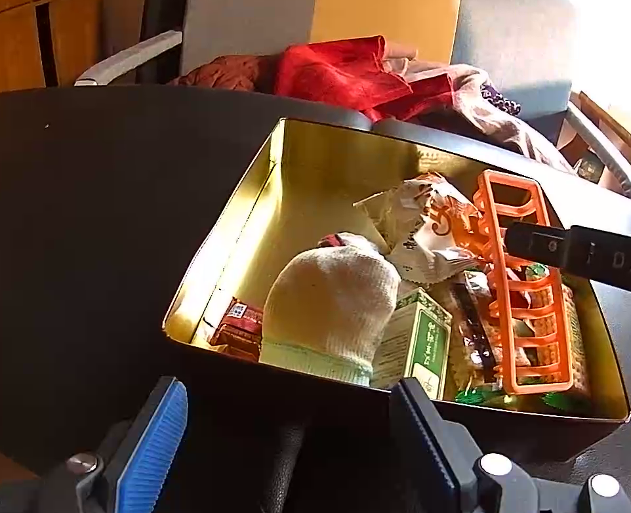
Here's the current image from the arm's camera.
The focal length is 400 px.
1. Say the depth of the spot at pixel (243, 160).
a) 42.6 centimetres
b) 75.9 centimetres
a)
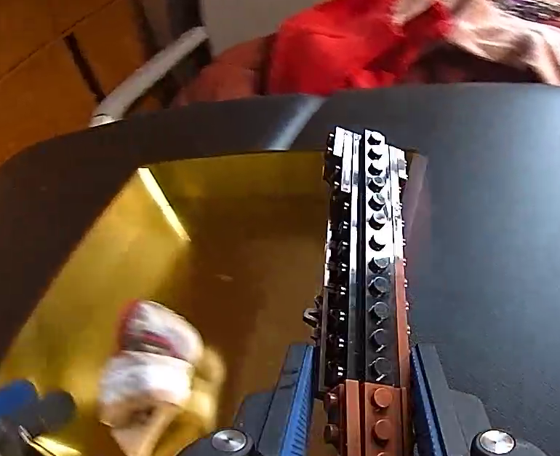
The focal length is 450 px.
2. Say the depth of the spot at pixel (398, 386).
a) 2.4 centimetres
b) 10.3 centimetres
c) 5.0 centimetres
b)
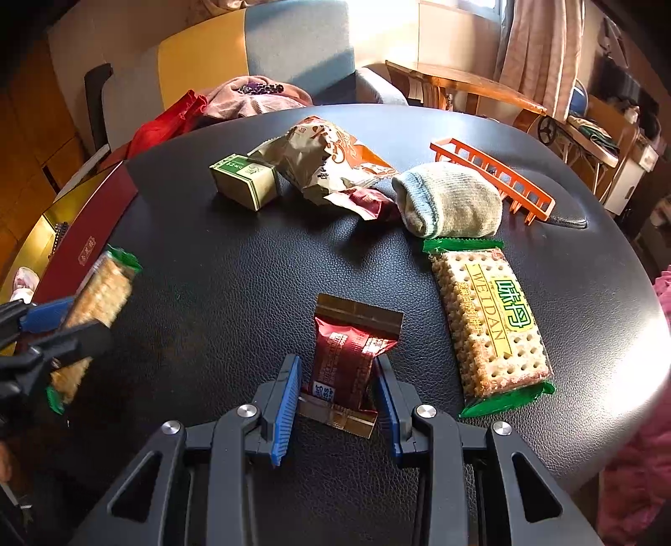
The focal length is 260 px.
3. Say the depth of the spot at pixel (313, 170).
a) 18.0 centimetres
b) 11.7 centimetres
a)
